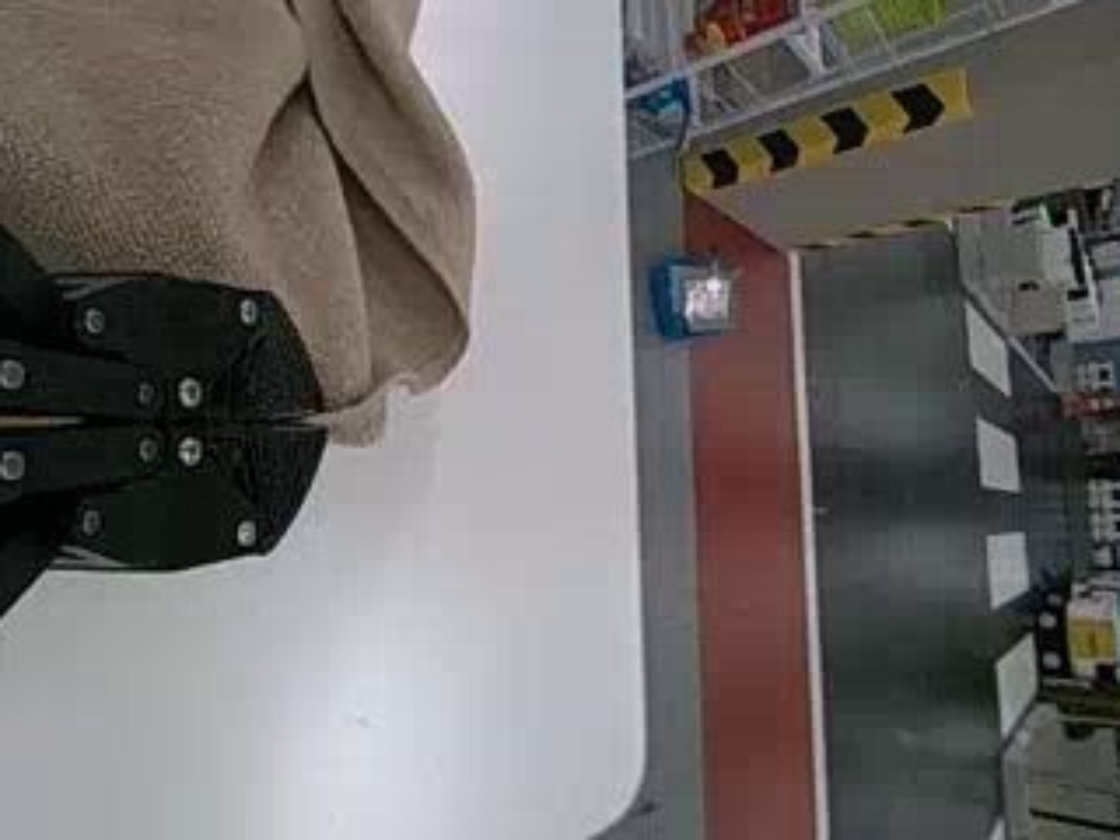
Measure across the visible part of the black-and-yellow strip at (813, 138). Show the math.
True size ≈ 80.9 cm
Opposite edges: (682, 178), (967, 92)
Size in the image = √((967 − 682)² + (178 − 92)²) = 298 px
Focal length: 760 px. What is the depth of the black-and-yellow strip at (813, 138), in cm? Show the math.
Depth = focal length × true size / size in the image = 760 × 80.9 / 298 = 206.3 cm
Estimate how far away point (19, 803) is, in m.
0.227
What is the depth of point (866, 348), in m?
3.792
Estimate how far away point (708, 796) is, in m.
2.177
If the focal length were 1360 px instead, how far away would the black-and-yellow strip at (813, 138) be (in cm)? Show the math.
Depth = focal length × true size / size in the image = 1360 × 80.9 / 298 = 369.2 cm
